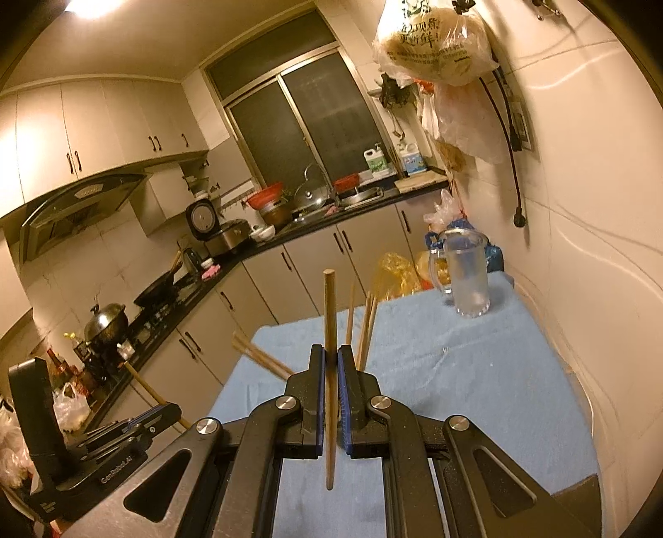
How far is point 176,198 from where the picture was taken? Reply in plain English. Roughly 4.9 feet.
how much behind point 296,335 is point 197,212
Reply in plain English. It's 3.3 feet farther away.
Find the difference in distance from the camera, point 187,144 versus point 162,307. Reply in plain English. Around 1.0 feet deeper.
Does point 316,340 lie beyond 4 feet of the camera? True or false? false
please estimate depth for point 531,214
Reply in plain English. It's roughly 1.5 feet from the lens.
